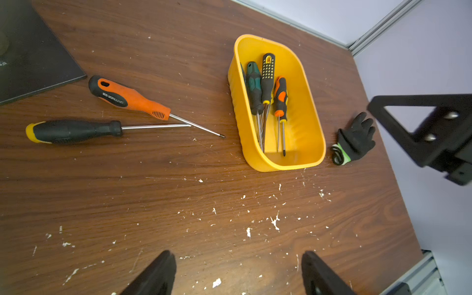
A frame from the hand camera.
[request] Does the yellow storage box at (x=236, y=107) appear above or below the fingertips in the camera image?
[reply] The yellow storage box at (x=236, y=107) appears above the fingertips in the camera image.
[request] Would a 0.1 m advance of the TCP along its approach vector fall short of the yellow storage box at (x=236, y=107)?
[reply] Yep.
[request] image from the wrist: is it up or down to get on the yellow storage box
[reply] Up from the camera's view.
